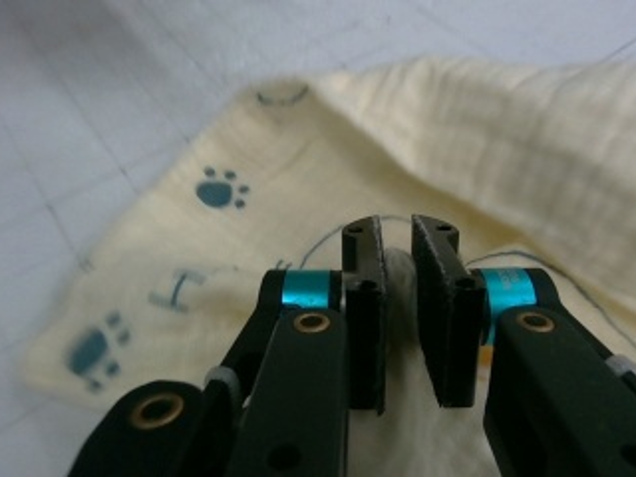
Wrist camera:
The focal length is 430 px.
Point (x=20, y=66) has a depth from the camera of 17.8 cm.
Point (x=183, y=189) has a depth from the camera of 14.5 cm.
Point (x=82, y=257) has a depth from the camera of 13.2 cm.
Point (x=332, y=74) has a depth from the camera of 17.2 cm.
